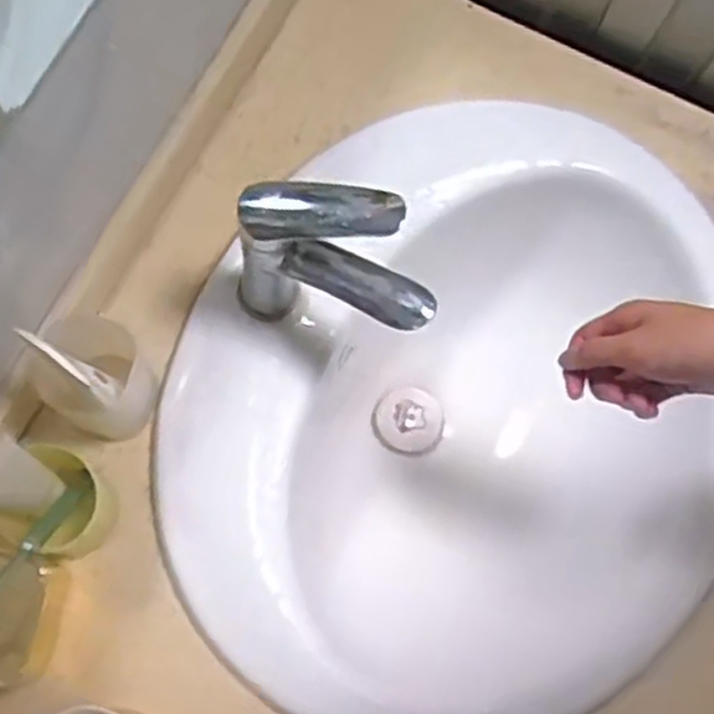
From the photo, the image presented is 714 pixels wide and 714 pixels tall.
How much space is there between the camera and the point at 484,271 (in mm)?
801

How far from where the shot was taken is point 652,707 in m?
0.653

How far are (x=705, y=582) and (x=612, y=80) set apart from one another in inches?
17.71

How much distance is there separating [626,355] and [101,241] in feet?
1.398

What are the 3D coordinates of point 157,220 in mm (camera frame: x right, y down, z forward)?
(-171, -115, 743)

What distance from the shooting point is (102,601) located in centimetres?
66.7

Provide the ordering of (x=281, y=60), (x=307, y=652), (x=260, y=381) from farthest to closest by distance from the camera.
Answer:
(x=281, y=60)
(x=260, y=381)
(x=307, y=652)

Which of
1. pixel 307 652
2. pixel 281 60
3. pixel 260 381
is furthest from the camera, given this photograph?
pixel 281 60

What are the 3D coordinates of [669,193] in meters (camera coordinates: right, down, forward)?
(0.272, -0.142, 0.786)

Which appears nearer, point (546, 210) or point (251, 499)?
point (251, 499)

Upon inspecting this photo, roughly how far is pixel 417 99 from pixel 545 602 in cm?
46.1

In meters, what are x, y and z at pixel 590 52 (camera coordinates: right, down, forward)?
(0.216, -0.281, 0.839)

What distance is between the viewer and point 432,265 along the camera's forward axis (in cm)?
80.0

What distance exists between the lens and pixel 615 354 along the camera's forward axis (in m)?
0.542

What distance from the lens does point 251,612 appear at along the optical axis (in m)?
0.655

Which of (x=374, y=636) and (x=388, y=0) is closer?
(x=374, y=636)

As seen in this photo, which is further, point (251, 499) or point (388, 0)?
point (388, 0)

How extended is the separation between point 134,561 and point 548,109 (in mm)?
526

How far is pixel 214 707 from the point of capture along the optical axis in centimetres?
63.8

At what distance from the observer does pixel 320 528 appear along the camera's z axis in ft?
2.632

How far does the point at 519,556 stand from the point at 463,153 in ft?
1.182

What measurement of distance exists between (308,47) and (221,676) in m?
0.539

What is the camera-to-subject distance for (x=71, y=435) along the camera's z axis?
27.14 inches
